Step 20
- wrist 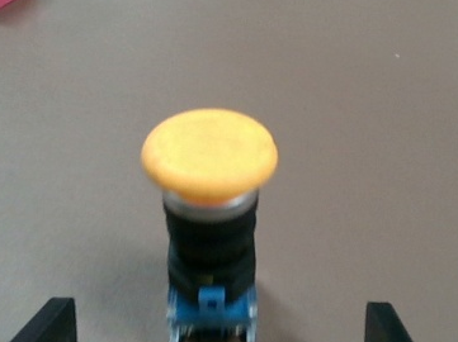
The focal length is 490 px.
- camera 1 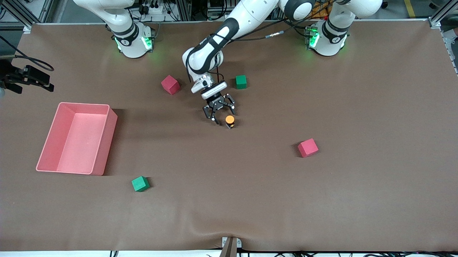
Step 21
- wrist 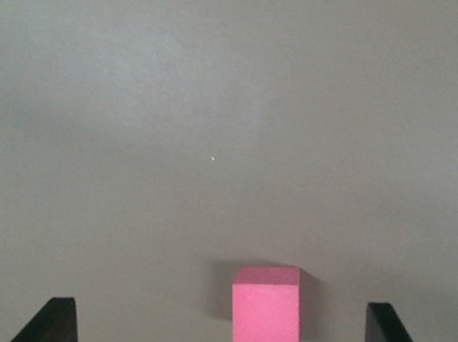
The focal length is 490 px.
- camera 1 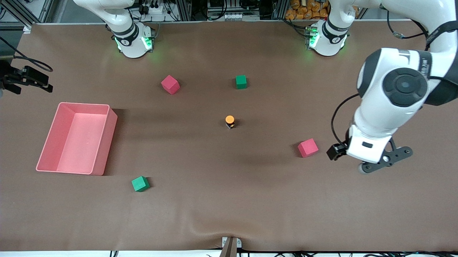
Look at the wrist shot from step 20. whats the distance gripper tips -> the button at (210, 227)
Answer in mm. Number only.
48
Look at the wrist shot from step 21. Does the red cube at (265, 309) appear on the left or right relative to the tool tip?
right
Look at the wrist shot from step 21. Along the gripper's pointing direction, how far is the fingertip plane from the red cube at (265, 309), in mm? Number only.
266
